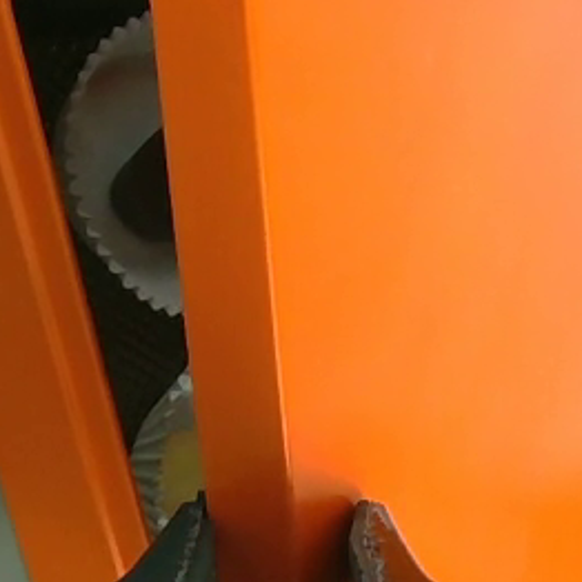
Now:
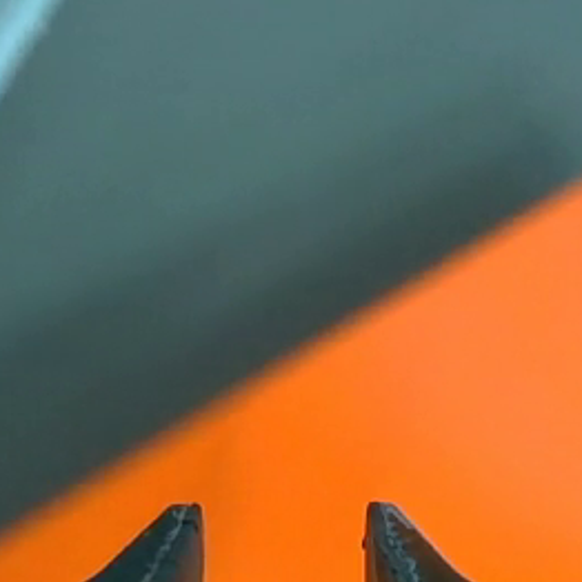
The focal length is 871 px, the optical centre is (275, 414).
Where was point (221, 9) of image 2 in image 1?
out of view
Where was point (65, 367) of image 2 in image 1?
out of view
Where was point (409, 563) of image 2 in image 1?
on the gripper
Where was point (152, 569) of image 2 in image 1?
on the gripper
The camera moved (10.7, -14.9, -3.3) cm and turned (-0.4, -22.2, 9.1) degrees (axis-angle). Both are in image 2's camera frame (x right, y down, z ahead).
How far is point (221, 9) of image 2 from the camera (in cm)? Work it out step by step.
Same point in image 1: out of view, so can't triangulate
Estimated depth ≈ 29.2 cm
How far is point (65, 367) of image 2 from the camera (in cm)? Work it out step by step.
Same point in image 1: out of view, so can't triangulate
Estimated depth ≈ 27.2 cm
